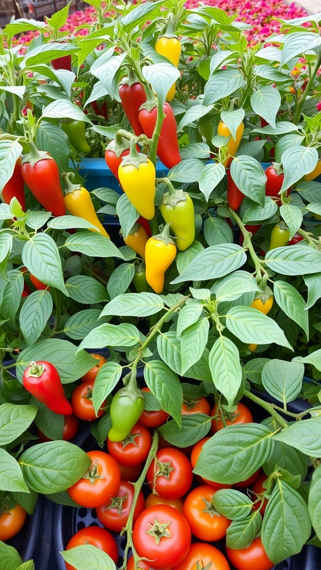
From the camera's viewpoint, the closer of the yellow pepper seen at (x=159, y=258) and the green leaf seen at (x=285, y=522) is the green leaf.
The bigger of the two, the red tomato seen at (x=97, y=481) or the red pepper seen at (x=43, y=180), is the red pepper.
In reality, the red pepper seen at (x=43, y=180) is 4.0 centimetres wide.
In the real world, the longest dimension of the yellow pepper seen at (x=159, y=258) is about 8.8 centimetres.
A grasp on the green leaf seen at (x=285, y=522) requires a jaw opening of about 4.9 centimetres.
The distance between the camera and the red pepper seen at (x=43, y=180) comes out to 61.4 centimetres.
